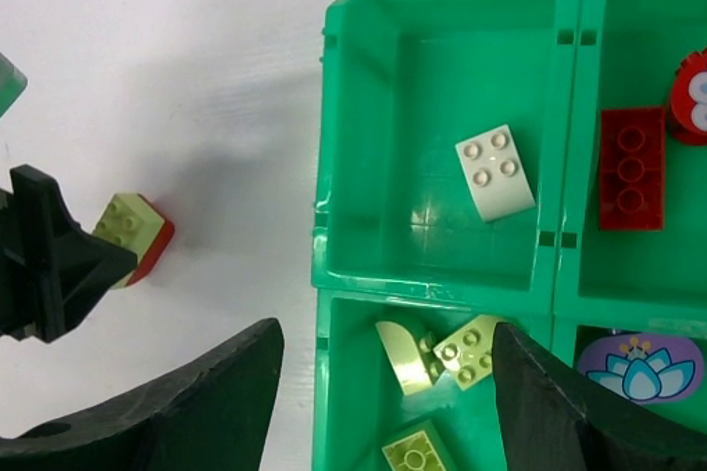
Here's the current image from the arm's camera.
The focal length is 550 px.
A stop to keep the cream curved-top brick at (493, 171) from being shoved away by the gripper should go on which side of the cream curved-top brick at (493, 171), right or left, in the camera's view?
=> right
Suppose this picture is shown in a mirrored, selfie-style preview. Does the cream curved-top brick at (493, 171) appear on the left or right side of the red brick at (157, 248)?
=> left
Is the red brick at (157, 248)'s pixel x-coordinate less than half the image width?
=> yes
